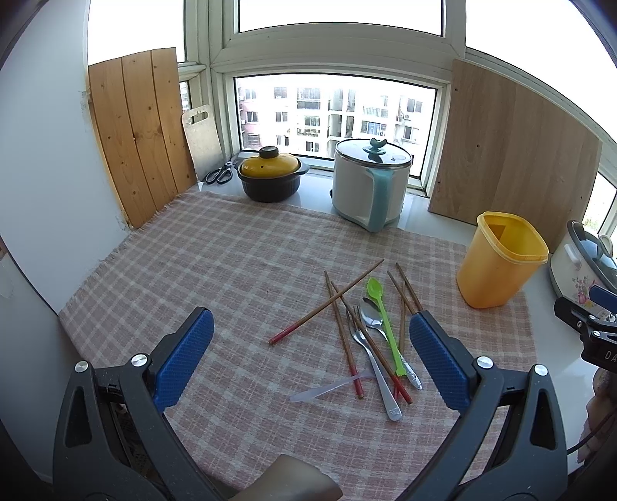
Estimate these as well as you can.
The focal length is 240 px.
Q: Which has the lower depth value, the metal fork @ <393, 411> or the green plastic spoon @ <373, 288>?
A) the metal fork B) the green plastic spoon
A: A
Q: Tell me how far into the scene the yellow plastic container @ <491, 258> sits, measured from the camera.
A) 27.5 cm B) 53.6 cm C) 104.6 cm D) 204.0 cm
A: A
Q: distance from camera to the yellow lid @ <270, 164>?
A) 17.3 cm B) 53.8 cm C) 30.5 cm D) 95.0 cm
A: B
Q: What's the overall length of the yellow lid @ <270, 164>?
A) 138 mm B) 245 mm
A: A
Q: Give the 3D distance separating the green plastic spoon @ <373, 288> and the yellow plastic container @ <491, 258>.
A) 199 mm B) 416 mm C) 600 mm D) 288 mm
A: A
